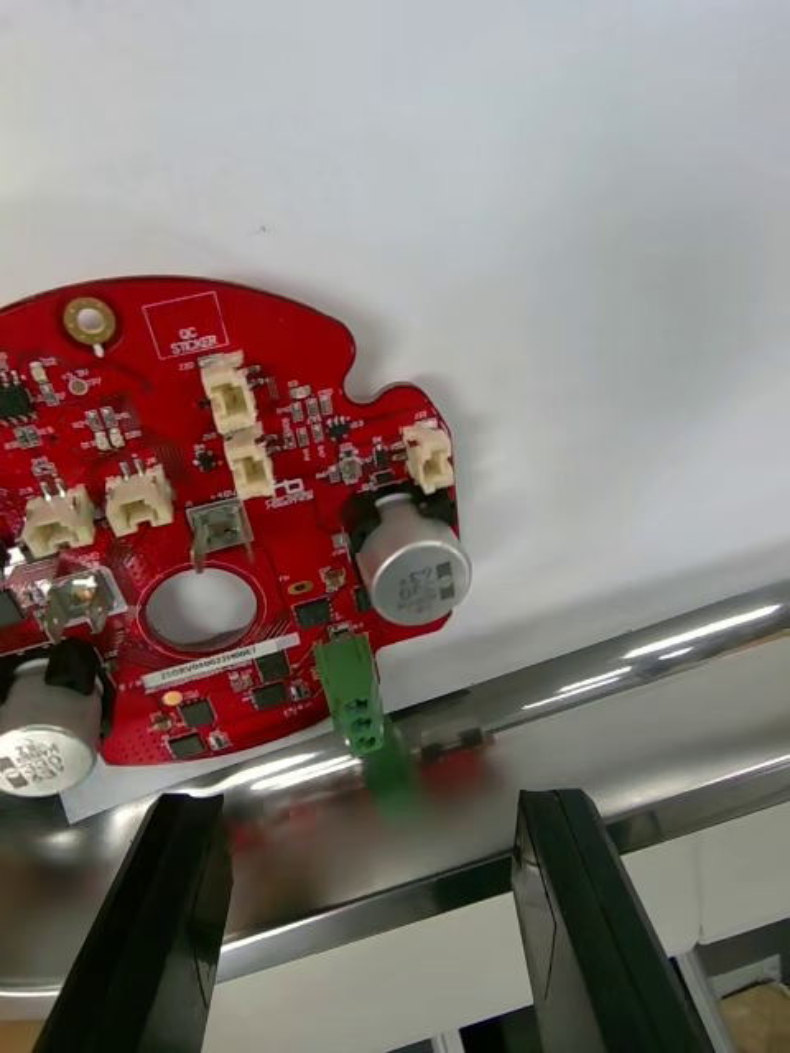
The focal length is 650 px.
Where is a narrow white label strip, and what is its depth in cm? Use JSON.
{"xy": [204, 667], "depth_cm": 11.5}
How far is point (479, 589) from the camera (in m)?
0.12
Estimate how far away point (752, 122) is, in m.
0.10
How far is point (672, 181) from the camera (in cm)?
9.9
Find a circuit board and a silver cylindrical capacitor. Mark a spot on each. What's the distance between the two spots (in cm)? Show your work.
Circuit board: at (130, 389), depth ≈ 8.6 cm
Silver cylindrical capacitor: at (407, 568), depth ≈ 9.2 cm
Gap across the image ≈ 4.5 cm
Depth gap = 9.2 - 8.6 = 0.6 cm
Straight-line distance = sqrt(gap across the image^2 + depth gap^2) = sqrt(4.5^2 + 0.6^2) = 4.5 cm
